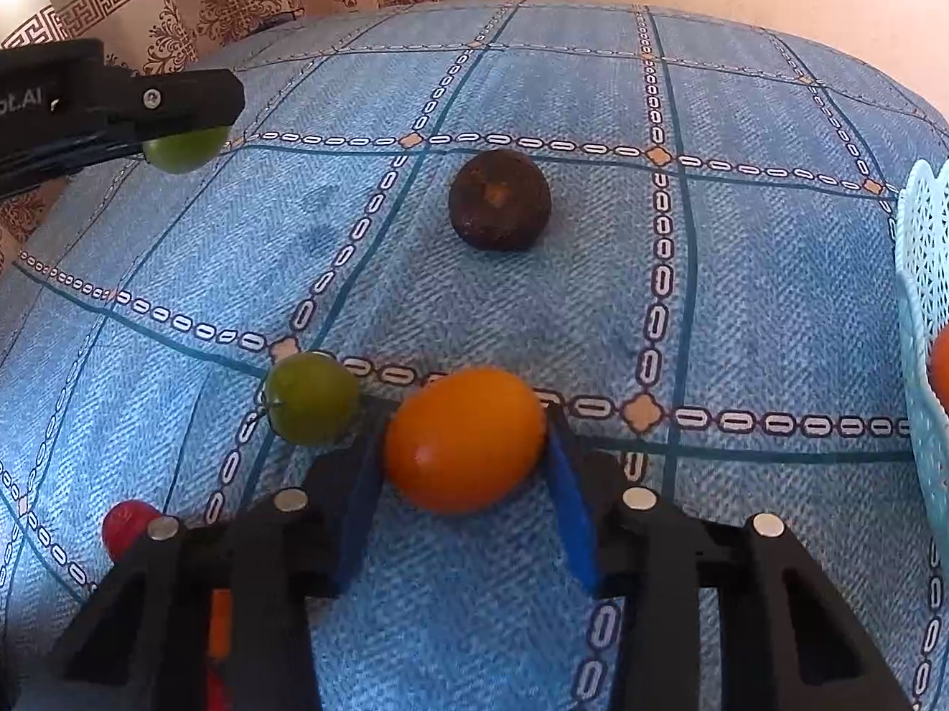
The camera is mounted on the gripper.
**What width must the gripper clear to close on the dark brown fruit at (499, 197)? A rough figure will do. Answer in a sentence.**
Measured across, the dark brown fruit at (499, 197) comes to 0.04 meters.

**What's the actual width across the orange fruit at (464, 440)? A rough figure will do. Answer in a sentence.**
The orange fruit at (464, 440) is approximately 0.04 meters in width.

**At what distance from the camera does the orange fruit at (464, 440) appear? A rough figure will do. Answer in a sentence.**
From where the picture was taken, the orange fruit at (464, 440) is about 0.10 meters away.

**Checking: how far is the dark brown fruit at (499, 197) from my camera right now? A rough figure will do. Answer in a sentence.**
Measured from the camera, the dark brown fruit at (499, 197) is 0.16 meters away.

